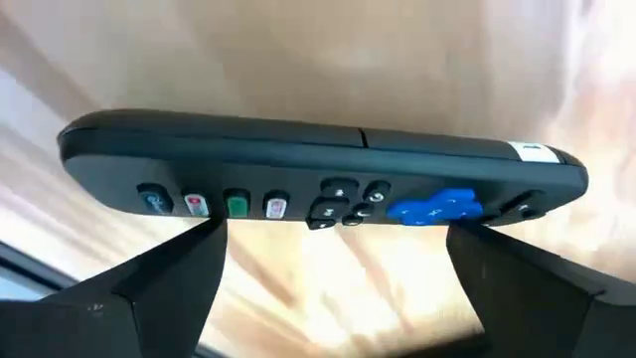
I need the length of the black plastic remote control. 123 millimeters
